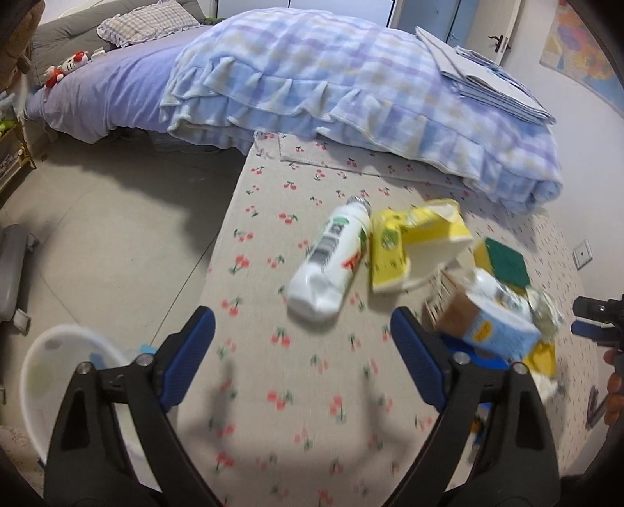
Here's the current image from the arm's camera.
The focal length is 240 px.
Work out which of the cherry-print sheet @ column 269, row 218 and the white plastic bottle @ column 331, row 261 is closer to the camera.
the white plastic bottle

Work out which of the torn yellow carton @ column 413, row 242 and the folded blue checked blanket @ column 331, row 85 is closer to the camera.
the torn yellow carton

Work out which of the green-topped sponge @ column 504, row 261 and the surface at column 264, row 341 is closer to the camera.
the surface at column 264, row 341

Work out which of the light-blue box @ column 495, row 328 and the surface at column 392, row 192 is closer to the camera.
the light-blue box @ column 495, row 328

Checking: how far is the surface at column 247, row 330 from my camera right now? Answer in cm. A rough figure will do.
16 cm

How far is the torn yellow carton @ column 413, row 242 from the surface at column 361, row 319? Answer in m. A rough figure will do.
0.08 m

